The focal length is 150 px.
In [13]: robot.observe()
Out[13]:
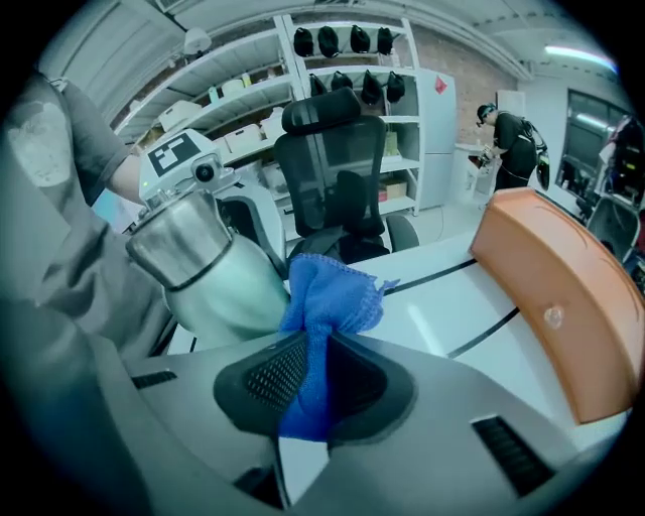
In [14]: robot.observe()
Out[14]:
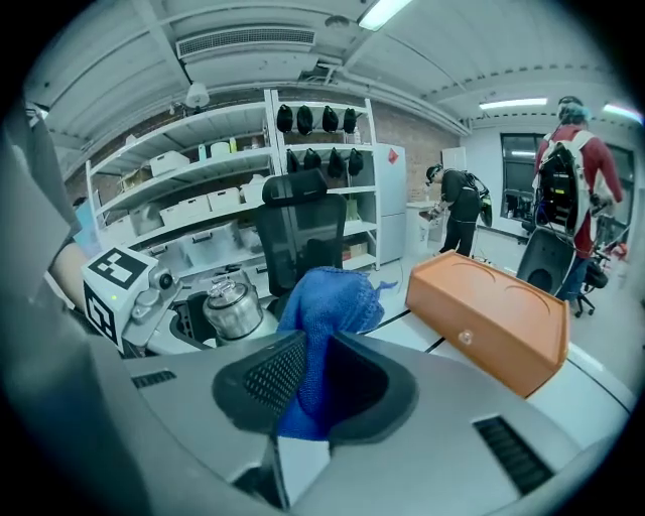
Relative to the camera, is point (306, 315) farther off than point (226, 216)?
no
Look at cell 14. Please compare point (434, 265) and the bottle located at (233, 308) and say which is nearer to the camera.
the bottle located at (233, 308)
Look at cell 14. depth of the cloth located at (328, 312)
10.0 centimetres
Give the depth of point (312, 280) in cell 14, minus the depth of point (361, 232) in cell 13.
-65.5 centimetres
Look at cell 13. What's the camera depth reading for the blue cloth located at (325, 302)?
10.4 centimetres
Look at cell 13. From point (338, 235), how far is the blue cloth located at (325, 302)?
60.8 centimetres
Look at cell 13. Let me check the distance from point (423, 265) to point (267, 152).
172.6 centimetres
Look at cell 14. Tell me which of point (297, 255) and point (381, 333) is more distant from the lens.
point (297, 255)
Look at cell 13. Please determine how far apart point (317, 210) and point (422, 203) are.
147.9 centimetres
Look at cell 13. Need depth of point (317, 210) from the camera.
77.8 centimetres
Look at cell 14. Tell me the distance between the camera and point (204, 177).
136.8 centimetres
